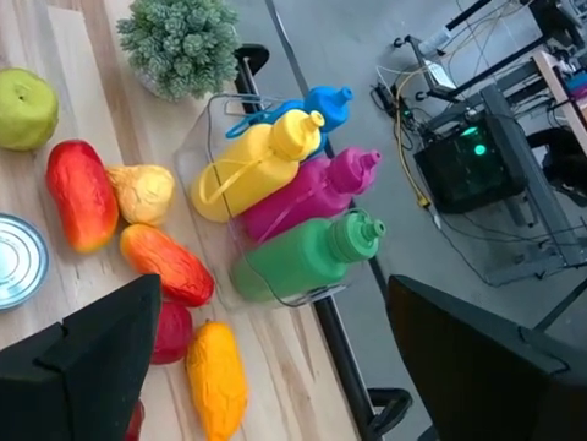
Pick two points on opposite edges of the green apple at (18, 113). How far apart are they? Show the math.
Actual span ~ 7.6 cm
Edge pixels: (18, 69), (18, 150)
Apparent span = 150 - 69 = 81 px
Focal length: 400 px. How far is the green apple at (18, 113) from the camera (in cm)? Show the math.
Distance = focal length * actual span / apparent span = 400 * 7.6 / 81 = 37.5 cm
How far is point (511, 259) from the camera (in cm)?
309.5
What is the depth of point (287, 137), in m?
0.384
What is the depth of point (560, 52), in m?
2.569
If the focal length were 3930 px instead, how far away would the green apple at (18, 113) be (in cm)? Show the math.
Distance = focal length * actual span / apparent span = 3930 * 7.6 / 81 = 368.7 cm
